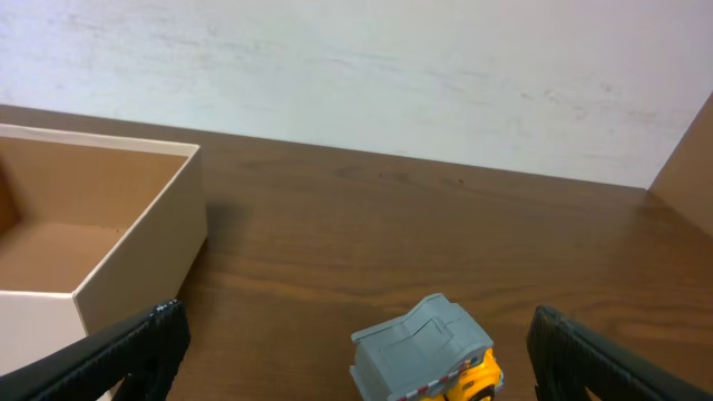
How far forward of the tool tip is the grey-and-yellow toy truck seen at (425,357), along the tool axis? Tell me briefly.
Approximately 8.3cm.
